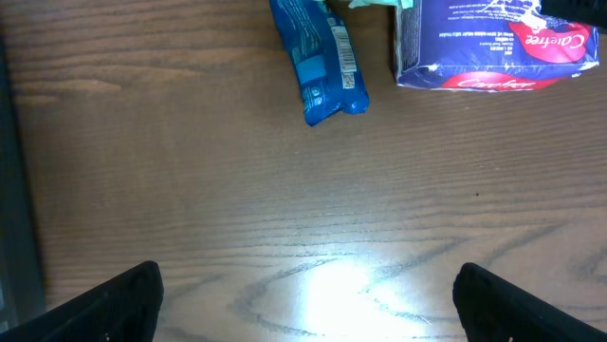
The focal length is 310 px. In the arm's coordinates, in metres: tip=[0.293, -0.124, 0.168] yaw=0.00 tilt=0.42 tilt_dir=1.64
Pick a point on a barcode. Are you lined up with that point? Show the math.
Barcode: at (340, 33)
Going straight down, the gripper lands at: (310, 202)
Gap right in the image: about 0.021 m
Gap up in the image: about 0.133 m
Image right, in the arm's axes = (cos(yaw), sin(yaw)) = (cos(0.00), sin(0.00)) = (1.000, 0.000)
Image up, in the arm's axes = (-sin(yaw), cos(yaw)) = (0.000, 1.000)
Move = gap right * image right + gap up * image up = 0.021 * (1.000, 0.000) + 0.133 * (0.000, 1.000) = (0.021, 0.133) m
Goal = tip + move = (0.293, -0.124) + (0.021, 0.133) = (0.314, 0.009) m
Distance to move = sqrt(0.021^2 + 0.133^2) = 0.135 m
Lined up (within 0.02 m)? 0.135 >= 0.02, so no
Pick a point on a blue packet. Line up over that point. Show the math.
Blue packet: at (310, 27)
Going straight down, the gripper lands at: (310, 202)
Gap right in the image: about -0.001 m
Gap up in the image: about 0.139 m
Image right, in the arm's axes = (cos(yaw), sin(yaw)) = (cos(0.00), sin(0.00)) = (1.000, 0.000)
Image up, in the arm's axes = (-sin(yaw), cos(yaw)) = (0.000, 1.000)
Move = gap right * image right + gap up * image up = -0.001 * (1.000, 0.000) + 0.139 * (0.000, 1.000) = (-0.001, 0.139) m
Goal = tip + move = (0.293, -0.124) + (-0.001, 0.139) = (0.292, 0.015) m
Distance to move = sqrt((-0.001)^2 + 0.139^2) = 0.139 m
Lined up already (within 0.02 m)? 0.139 >= 0.02, so no
